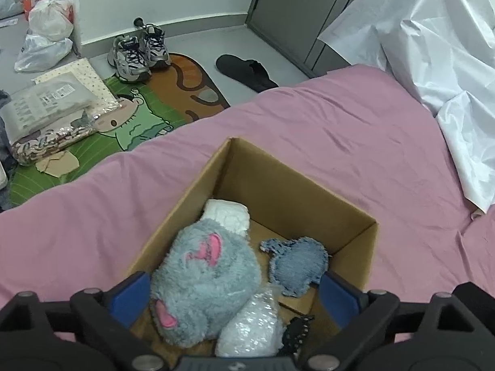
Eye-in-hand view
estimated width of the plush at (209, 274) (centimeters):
6.4
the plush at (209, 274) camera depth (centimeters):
21.1
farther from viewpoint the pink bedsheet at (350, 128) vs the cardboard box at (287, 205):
pink bedsheet
